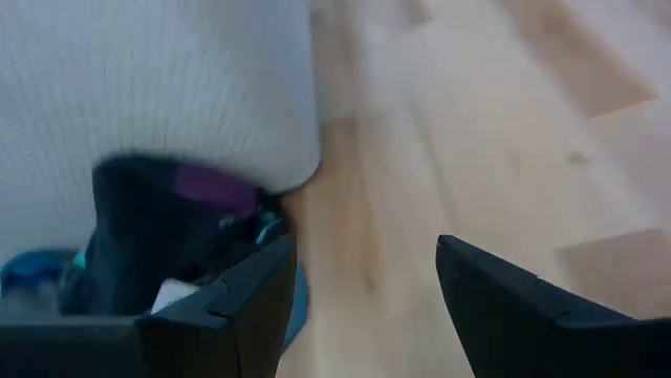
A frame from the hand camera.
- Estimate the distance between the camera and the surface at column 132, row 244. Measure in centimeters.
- Its depth is about 19.5 centimetres.
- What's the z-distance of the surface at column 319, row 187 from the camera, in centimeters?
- It's roughly 24.5 centimetres from the lens.
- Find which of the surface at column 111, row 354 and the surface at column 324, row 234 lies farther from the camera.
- The surface at column 324, row 234, by depth.
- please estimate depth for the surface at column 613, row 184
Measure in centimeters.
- 17.8 centimetres from the camera.
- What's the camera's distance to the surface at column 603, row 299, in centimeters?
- Its depth is about 15.3 centimetres.
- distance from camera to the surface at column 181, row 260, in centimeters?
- 21.0 centimetres or so.
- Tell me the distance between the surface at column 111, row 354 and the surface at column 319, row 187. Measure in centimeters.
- Best guess: 21.1 centimetres.
